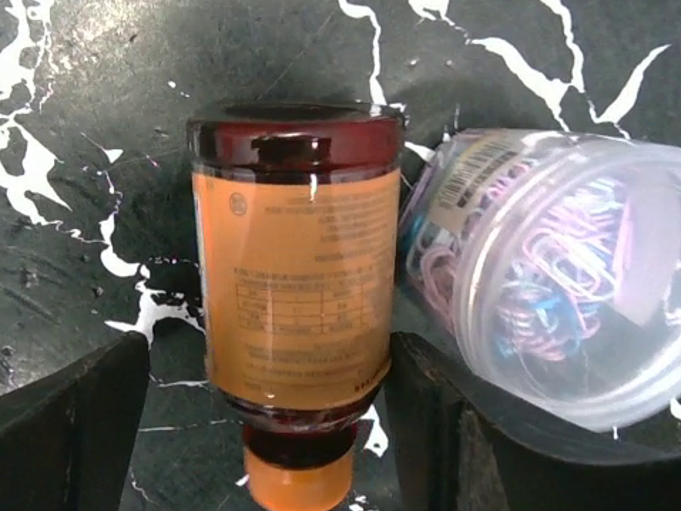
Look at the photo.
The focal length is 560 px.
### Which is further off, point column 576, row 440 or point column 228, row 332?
Point column 228, row 332

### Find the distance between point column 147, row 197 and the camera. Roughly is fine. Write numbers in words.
One hundred thirty-eight millimetres

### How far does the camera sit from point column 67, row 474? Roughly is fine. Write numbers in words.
Eighty-six millimetres

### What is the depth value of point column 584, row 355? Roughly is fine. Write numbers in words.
One hundred twenty millimetres

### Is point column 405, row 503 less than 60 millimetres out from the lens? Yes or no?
No

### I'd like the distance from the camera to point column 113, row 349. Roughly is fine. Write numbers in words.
One hundred nineteen millimetres

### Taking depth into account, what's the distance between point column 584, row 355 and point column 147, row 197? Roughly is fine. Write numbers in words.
One hundred seven millimetres

